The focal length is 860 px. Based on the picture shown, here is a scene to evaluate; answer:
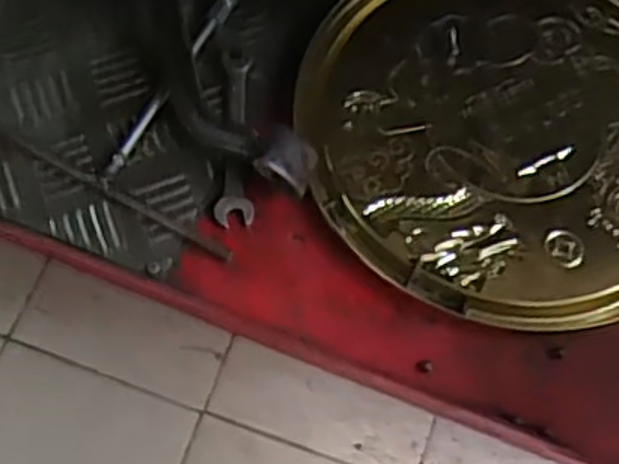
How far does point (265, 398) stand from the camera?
790 mm

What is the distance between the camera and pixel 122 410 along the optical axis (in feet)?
2.562

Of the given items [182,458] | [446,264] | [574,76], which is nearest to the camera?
[446,264]

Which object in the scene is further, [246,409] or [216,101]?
[246,409]

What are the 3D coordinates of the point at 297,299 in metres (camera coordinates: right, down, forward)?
(-0.007, 0.038, 0.487)

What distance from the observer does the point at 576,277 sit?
49.5 cm

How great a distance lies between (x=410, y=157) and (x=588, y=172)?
4.16 inches

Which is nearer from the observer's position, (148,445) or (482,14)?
(482,14)

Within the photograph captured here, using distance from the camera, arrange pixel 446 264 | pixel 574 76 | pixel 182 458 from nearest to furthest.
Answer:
1. pixel 446 264
2. pixel 574 76
3. pixel 182 458

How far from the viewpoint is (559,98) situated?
1.770ft

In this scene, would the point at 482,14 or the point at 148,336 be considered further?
the point at 148,336

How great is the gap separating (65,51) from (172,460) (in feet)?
1.280

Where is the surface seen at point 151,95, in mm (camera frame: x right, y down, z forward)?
(-99, -85, 535)

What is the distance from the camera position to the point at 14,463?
75.9 cm

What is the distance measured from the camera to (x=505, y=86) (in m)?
0.542

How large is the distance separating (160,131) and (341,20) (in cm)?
13.7

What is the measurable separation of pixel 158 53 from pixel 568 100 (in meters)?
0.255

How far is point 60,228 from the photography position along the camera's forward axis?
50.0 centimetres

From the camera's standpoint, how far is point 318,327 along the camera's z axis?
0.478 meters

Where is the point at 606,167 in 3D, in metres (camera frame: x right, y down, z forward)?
(0.177, -0.038, 0.522)

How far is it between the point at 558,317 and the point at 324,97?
0.623ft

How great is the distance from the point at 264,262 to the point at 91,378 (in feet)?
1.195

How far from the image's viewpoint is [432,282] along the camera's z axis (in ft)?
1.610
